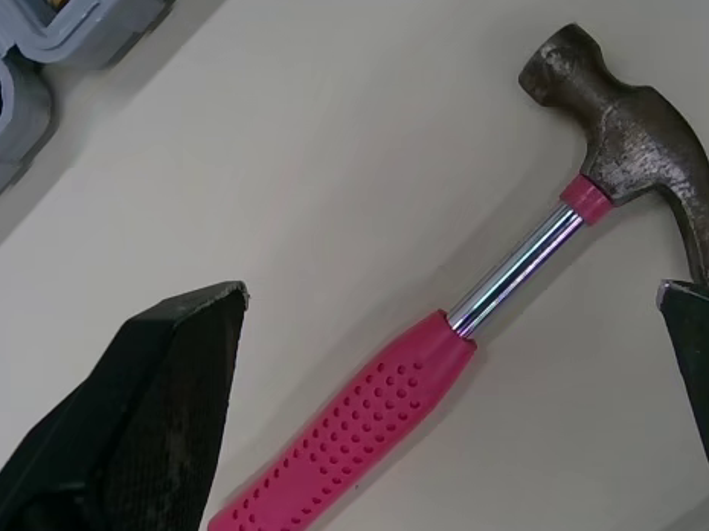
Figure out whether the surface at (14, 136) or the hammer @ (372, 438) is nearer the camera. Use a full sentence.
In the depth comparison of the hammer @ (372, 438) and the surface at (14, 136), the closer one is the hammer @ (372, 438).

Figure out whether the surface at (83, 142) or the surface at (388, 177) is nearer the camera. Use a full sentence.
In the depth comparison of the surface at (388, 177) and the surface at (83, 142), the closer one is the surface at (388, 177).

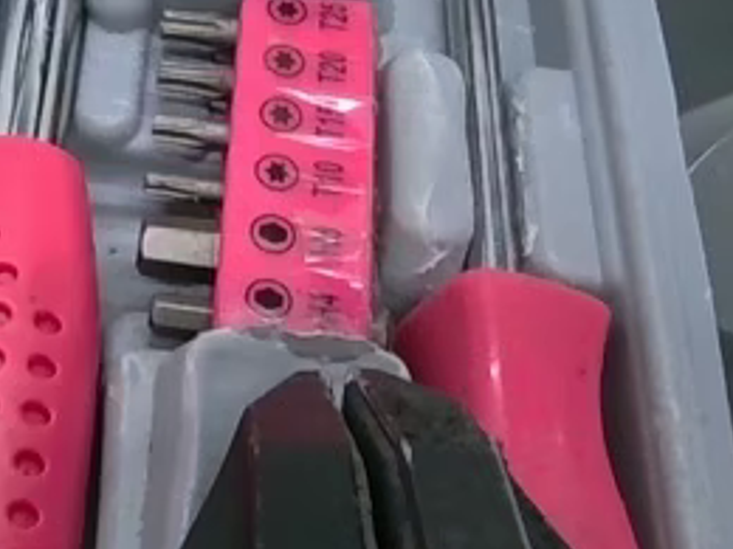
Figure out whether the surface at (207, 387) or the surface at (652, 263) is nearer the camera. Use a full sentence.
In the depth comparison of the surface at (652, 263) and the surface at (207, 387), the closer one is the surface at (207, 387).

